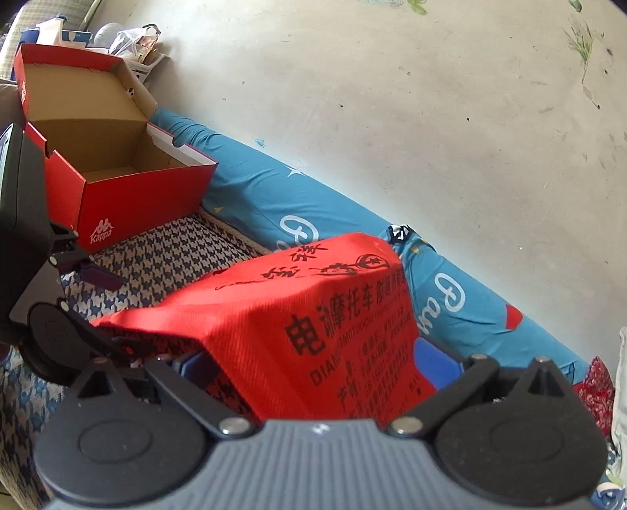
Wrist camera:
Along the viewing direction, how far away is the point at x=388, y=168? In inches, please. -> Roughly 23.3 inches
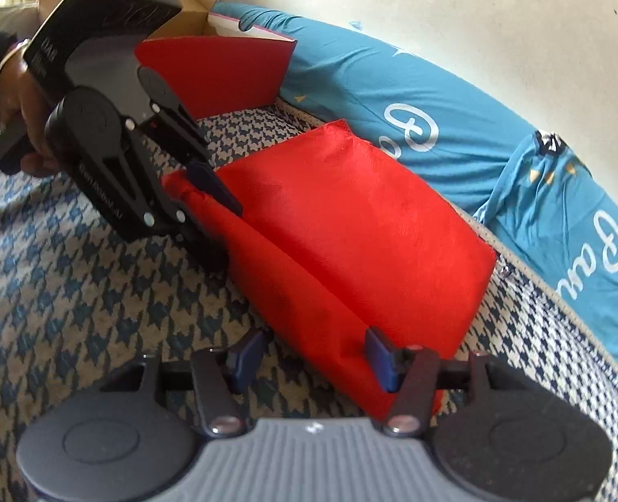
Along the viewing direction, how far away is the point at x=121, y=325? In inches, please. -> Roughly 5.5 inches
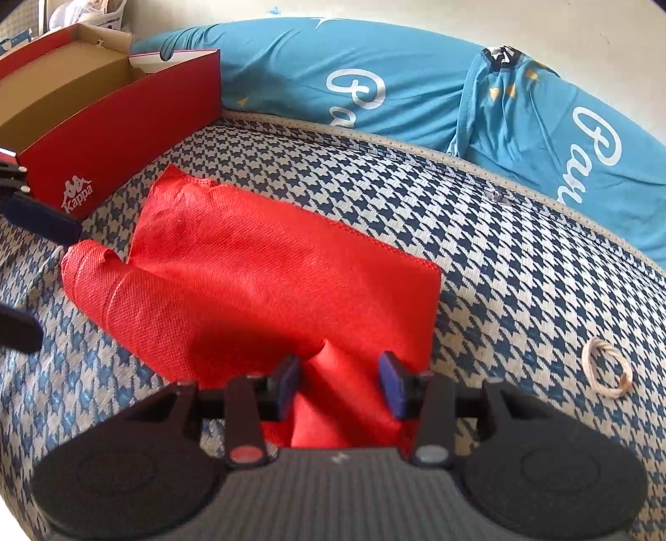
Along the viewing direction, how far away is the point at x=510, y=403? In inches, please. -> Roughly 2.8 inches
